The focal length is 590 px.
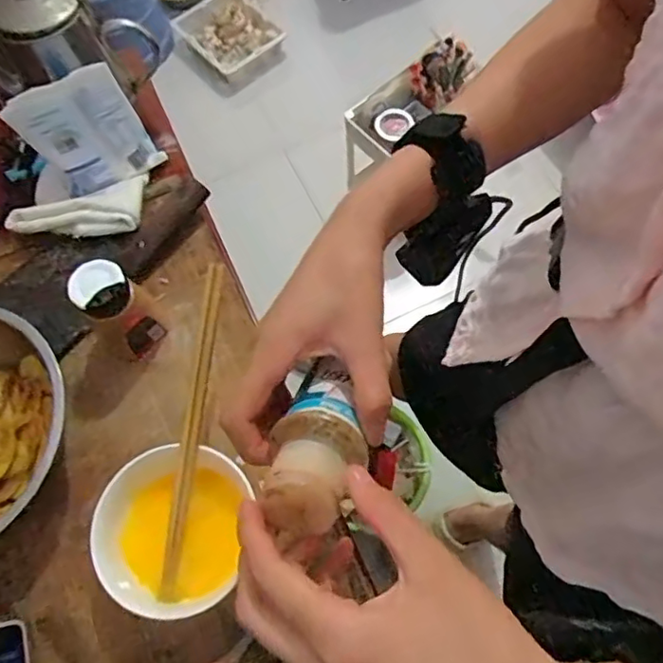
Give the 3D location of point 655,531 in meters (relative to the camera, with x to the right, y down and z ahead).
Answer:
(0.189, 0.117, 0.343)

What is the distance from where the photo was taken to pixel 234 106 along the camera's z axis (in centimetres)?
174.9

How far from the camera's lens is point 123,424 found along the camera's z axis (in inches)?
21.68

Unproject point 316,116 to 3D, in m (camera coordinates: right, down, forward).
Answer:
(-0.049, -0.694, 1.892)

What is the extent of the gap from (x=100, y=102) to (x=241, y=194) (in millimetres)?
1227

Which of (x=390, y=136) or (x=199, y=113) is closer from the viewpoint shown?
(x=390, y=136)

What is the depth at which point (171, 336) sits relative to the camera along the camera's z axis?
1.913 feet

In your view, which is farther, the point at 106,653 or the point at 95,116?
the point at 95,116

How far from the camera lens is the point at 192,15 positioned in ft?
5.974

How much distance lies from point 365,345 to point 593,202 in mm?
139

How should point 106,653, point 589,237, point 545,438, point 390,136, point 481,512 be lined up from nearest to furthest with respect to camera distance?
1. point 589,237
2. point 545,438
3. point 106,653
4. point 481,512
5. point 390,136

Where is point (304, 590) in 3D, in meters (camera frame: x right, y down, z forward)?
(-0.010, 0.102, 0.231)

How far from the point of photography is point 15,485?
0.497 meters

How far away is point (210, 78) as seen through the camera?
1.750 meters

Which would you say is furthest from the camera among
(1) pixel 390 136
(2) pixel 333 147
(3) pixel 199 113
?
(2) pixel 333 147

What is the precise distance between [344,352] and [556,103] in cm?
20.7

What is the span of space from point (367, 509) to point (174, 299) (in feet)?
1.335

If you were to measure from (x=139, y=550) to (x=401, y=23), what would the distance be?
1941 millimetres

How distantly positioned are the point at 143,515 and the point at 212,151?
1.422 meters

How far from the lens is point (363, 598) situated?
28.1 cm

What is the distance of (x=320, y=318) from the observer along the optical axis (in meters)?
0.298

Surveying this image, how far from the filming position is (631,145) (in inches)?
9.97

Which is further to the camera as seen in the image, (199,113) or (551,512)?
(199,113)
